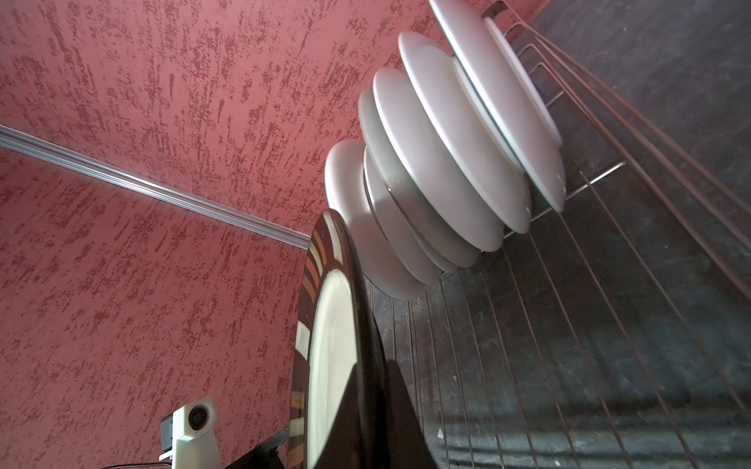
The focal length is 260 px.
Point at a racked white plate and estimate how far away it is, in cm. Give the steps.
Pixel: (499, 183)
Edges: (405, 32), (527, 230)
Size in the image = √((527 - 405)² + (230 - 32)²) = 233 px
Physical size ≈ 17.0 cm
Distance = focal length × physical size / size in the image = 260 × 17.0 / 233 = 19.0 cm
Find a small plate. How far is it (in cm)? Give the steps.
Pixel: (447, 189)
Edges: (375, 75), (489, 251)
Size in the image = √((489 - 375)² + (251 - 75)²) = 210 px
Physical size ≈ 16.7 cm
Distance = focal length × physical size / size in the image = 260 × 16.7 / 210 = 20.7 cm
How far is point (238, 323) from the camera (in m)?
0.74
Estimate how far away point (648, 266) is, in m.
0.20
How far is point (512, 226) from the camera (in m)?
0.20
